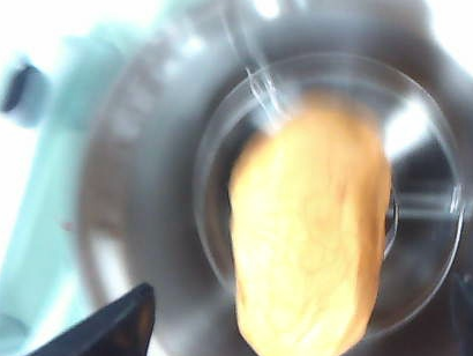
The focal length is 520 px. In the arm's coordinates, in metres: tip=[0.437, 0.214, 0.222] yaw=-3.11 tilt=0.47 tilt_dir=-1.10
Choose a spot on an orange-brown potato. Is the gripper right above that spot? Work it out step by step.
Orange-brown potato: at (307, 229)
Going straight down, the gripper lands at: (334, 274)
Error right in the picture ≈ -0.009 m
Error up in the picture ≈ 0.014 m
Picture right, in the arm's axes = (cos(yaw), sin(yaw)) = (cos(-3.11), sin(-3.11)) = (-1.000, -0.032)
Picture up, in the arm's axes = (-sin(yaw), cos(yaw)) = (0.032, -1.000)
Move = error right × picture right + error up × picture up = -0.009 × (-1.000, -0.032) + 0.014 × (0.032, -1.000) = (0.009, -0.014) m
Goal = tip + move = (0.437, 0.214) + (0.009, -0.014) = (0.446, 0.200) m
Length of the move = √(0.009² + (-0.014)²) = 0.017 m
Lined up (within 0.02 m)? 0.017 < 0.02, so yes
